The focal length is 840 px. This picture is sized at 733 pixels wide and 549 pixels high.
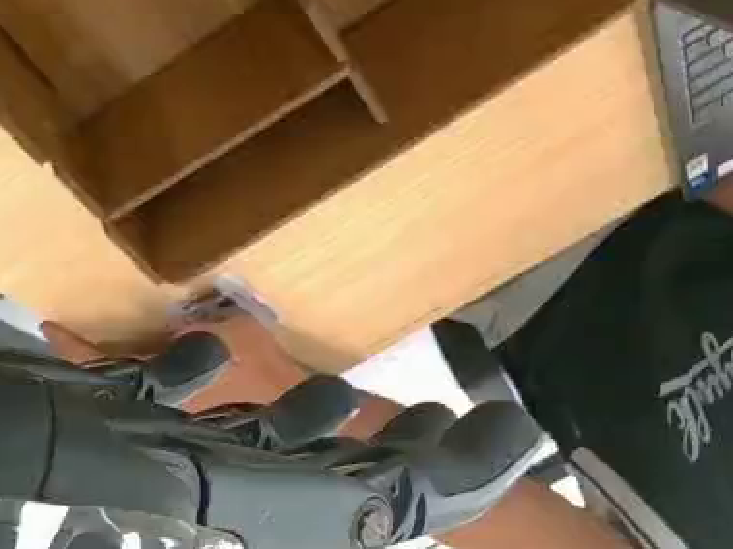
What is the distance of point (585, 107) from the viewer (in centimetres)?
52.7

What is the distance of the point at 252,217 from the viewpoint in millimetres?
282

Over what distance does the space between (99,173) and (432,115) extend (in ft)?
0.380

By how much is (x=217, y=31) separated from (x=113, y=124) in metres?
0.050

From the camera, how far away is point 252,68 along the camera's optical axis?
0.275 meters

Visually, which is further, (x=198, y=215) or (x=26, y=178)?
(x=26, y=178)

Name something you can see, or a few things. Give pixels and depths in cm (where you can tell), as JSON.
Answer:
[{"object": "wooden desk organiser", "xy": [254, 26], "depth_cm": 28.5}, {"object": "wooden table", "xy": [467, 190]}]

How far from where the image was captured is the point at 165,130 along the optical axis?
28.0 cm

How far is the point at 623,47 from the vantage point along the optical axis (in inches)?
19.25

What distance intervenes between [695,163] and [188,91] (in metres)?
0.454

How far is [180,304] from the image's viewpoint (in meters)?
0.541

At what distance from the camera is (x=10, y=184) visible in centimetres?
40.3

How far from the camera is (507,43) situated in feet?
0.883

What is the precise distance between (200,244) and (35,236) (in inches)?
7.65

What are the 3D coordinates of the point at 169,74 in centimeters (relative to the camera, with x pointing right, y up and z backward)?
(-7.1, 7.2, -29.3)

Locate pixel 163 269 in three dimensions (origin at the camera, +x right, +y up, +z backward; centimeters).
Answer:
(-7.1, 0.2, -28.9)
